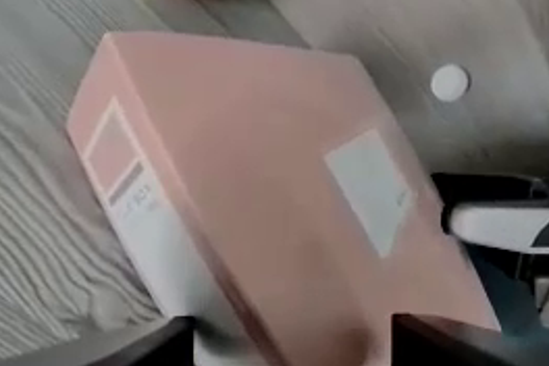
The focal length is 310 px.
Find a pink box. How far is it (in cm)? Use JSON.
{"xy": [263, 206], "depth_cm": 10.5}
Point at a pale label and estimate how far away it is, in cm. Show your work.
Pixel: (367, 192)
Opposite edges: (349, 141), (400, 232)
Apparent size = sqrt((400 - 349)^2 + (232 - 141)^2) = 104 px
Physical size: about 5.7 cm
Distance from the camera = focal length * physical size / apparent size = 310 * 5.7 / 104 = 17.0 cm
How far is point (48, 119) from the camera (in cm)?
11.3
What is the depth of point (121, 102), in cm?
9.1
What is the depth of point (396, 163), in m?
0.21
